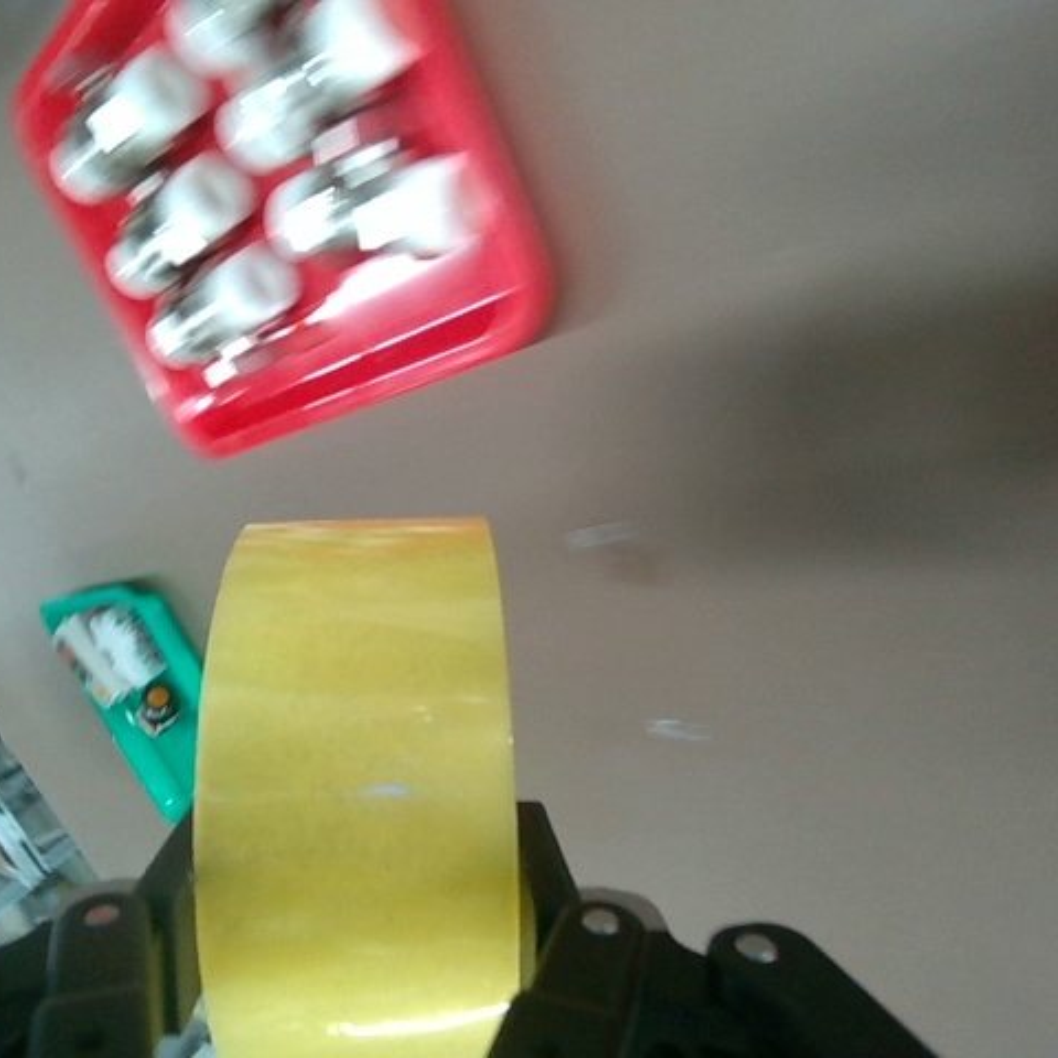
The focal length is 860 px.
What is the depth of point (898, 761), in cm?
42.2
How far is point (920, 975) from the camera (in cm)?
48.1
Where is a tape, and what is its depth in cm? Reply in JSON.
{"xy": [355, 860], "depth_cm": 14.7}
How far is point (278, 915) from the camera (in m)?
0.15
